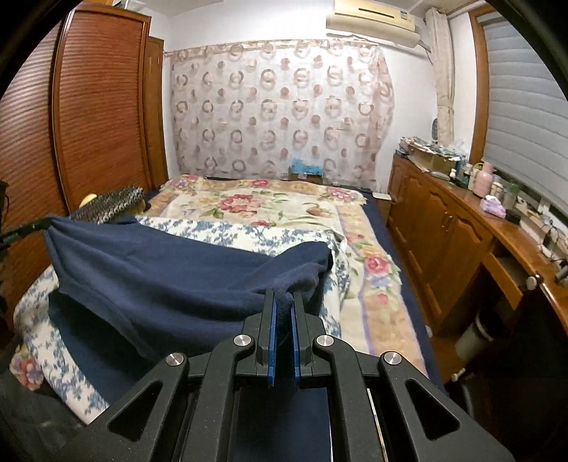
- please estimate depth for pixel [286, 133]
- 194.4 centimeters.
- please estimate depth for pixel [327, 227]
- 104.0 centimeters.
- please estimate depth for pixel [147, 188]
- 134.0 centimeters.
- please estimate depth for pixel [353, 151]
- 191.3 centimeters.
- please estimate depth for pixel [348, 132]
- 183.0 centimeters.
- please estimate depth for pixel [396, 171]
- 185.8 centimeters.
